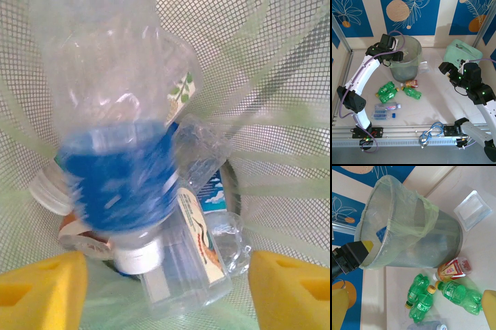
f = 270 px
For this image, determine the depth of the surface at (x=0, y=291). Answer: 7.0 centimeters
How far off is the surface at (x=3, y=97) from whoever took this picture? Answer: 16.2 centimeters
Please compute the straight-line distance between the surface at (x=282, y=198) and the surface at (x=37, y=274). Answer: 23.2 centimeters
